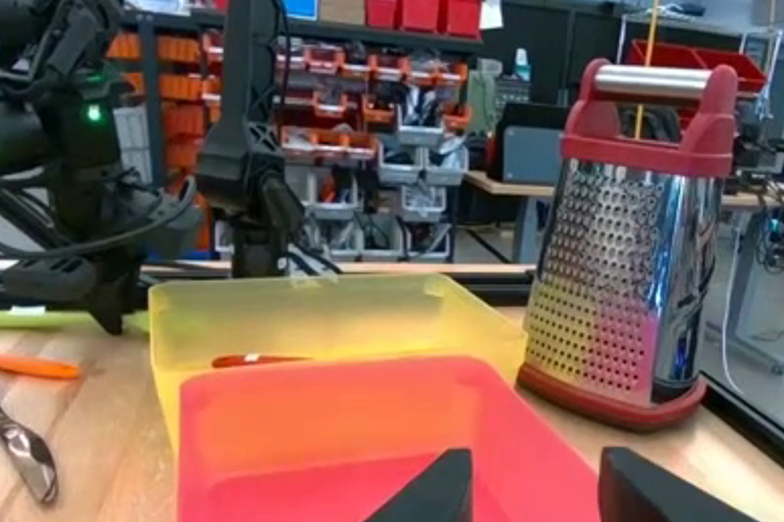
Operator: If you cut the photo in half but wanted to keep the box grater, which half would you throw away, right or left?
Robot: left
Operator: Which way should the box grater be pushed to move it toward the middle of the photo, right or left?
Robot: left
